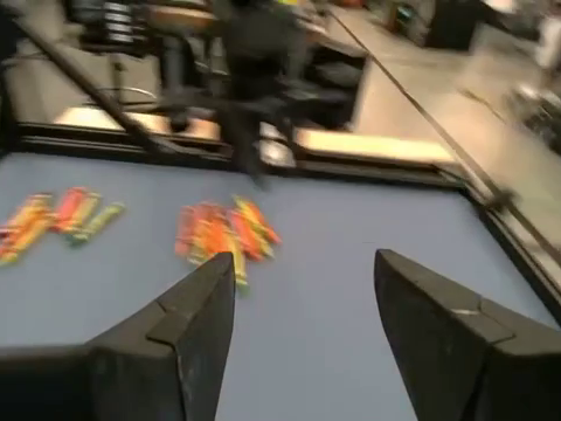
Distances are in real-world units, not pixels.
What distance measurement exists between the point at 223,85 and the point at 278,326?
232 mm

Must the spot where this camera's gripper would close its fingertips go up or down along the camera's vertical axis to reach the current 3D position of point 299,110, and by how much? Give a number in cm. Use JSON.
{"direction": "up", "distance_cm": 10.7}

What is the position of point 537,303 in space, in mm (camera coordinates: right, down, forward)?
(296, 107, 447)

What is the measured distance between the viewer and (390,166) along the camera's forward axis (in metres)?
0.65

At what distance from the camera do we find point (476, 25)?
202.47 inches

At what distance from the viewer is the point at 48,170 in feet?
1.77

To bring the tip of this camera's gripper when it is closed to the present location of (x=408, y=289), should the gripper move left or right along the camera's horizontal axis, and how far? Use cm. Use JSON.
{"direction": "right", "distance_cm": 2.2}

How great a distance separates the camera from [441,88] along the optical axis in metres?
3.99

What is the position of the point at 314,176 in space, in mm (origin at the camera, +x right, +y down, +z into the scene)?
(54, -56, 612)

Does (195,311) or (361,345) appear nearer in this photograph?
(195,311)

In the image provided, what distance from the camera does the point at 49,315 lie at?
1.139 ft

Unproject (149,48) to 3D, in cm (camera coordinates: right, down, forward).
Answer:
(-63.9, -78.6, 180.4)

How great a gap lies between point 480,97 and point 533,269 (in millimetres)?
4145

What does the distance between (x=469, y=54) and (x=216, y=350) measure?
20.667ft

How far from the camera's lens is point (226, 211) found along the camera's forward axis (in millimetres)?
513

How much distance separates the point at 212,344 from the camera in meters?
0.08

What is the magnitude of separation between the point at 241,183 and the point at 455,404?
0.52 metres

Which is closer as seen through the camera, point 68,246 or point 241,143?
point 241,143

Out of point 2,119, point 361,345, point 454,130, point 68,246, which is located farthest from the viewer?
point 454,130

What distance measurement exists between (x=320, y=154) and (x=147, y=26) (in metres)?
1.52

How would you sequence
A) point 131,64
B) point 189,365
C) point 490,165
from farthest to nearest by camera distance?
point 490,165
point 131,64
point 189,365

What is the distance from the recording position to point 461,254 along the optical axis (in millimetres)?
504

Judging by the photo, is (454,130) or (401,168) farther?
(454,130)

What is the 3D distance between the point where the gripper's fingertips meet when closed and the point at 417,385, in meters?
0.04

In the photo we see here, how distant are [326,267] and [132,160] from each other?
34.7cm

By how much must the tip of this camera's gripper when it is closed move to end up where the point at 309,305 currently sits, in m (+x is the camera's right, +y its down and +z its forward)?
(0.023, 0.082, 0.291)

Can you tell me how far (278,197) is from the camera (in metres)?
0.56
